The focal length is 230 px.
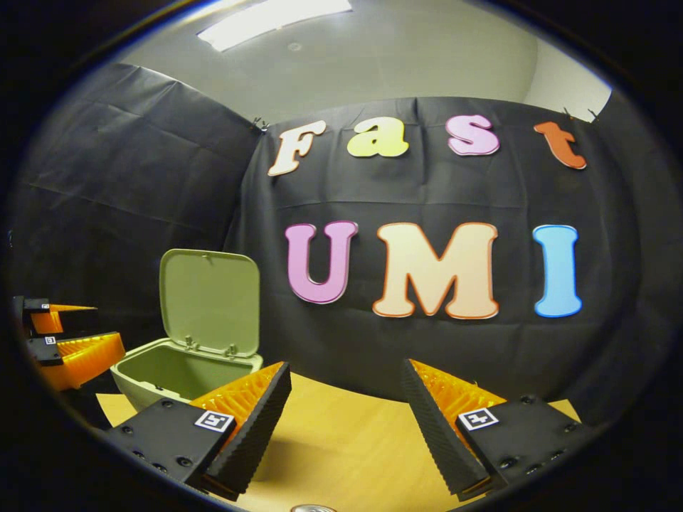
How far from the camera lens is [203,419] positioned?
56 mm

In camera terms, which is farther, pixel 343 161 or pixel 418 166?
pixel 343 161

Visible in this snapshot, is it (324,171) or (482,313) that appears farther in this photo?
(324,171)

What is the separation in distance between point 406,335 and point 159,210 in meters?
1.10

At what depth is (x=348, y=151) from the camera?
2.849 ft

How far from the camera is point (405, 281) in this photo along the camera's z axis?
2.063 ft

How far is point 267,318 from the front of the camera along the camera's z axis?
2.781 feet

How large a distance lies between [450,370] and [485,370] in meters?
0.10

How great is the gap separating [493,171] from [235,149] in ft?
3.95

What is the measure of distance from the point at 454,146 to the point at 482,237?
396mm

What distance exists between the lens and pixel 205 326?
331 millimetres

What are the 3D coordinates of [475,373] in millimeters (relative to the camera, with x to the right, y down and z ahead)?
(362, 345, 474)

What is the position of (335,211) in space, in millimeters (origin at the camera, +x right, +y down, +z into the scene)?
(-20, -177, 805)

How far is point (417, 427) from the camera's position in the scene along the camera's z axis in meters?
0.41

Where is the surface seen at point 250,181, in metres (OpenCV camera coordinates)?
(-0.468, -0.447, 1.099)

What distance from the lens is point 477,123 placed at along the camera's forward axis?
2.111 feet

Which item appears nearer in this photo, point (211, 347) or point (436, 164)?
point (211, 347)

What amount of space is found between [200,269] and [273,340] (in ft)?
1.94

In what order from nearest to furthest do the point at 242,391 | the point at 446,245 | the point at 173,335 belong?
the point at 242,391, the point at 173,335, the point at 446,245

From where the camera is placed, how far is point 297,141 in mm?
1026

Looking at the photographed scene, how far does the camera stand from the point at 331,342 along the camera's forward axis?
0.70 meters

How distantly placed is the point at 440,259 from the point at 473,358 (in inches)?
12.58

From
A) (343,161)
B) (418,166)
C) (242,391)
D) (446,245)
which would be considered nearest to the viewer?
(242,391)
